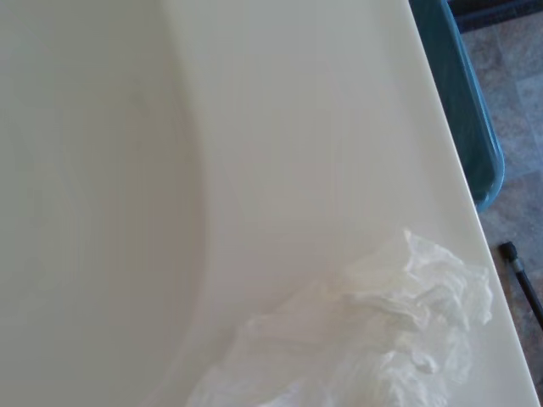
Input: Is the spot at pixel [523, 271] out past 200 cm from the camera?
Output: No
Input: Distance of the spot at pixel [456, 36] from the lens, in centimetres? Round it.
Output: 70 cm
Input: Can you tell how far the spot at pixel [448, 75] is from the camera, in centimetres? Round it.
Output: 73 cm
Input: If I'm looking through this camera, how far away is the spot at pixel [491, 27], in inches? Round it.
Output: 44 in
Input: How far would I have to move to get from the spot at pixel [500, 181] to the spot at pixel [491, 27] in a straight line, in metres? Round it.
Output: 0.58 m
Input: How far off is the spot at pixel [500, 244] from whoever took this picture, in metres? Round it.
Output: 1.08 m
